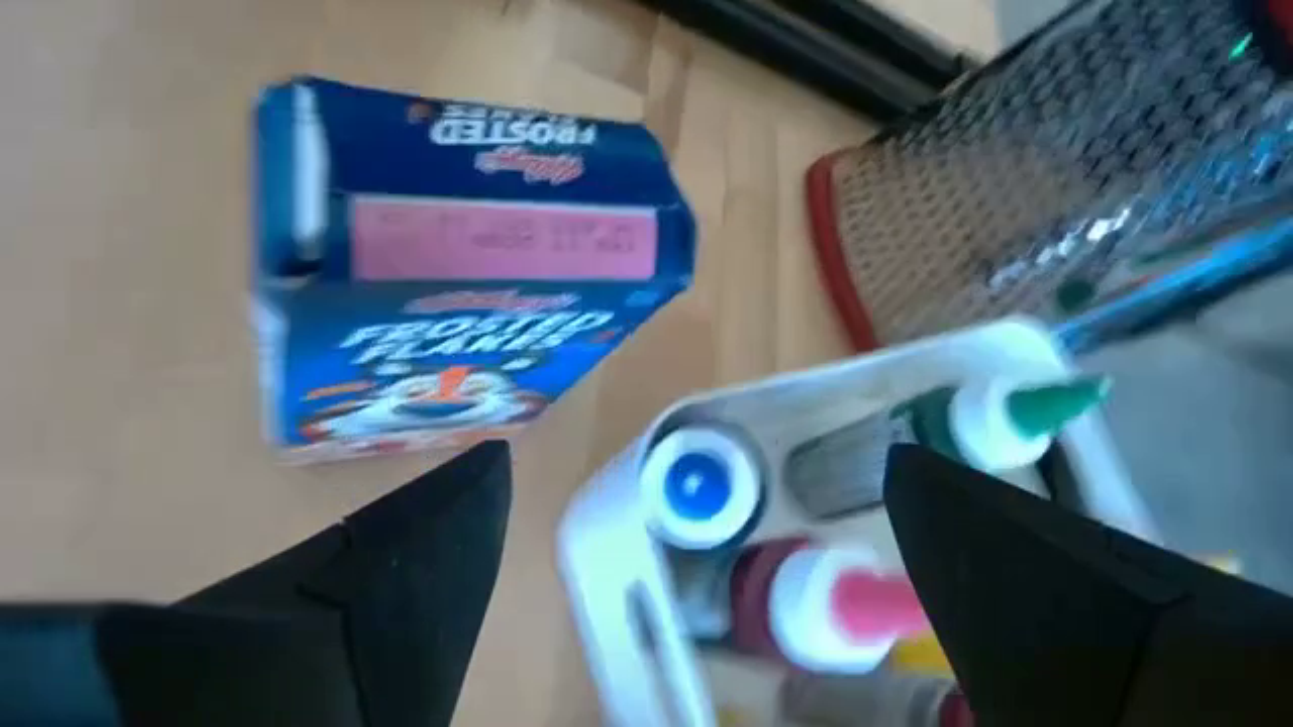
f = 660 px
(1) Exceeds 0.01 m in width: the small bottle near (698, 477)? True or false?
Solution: True
